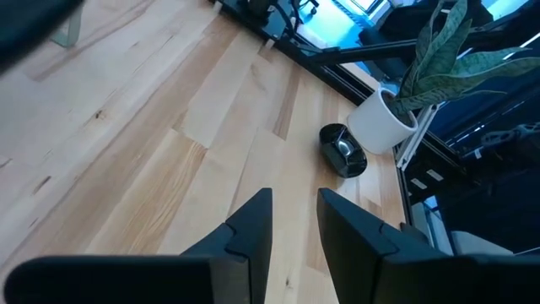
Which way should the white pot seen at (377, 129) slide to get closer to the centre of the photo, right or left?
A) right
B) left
B

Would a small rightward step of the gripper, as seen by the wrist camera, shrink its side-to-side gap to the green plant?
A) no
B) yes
B

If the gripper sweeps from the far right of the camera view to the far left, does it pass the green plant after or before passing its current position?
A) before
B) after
A

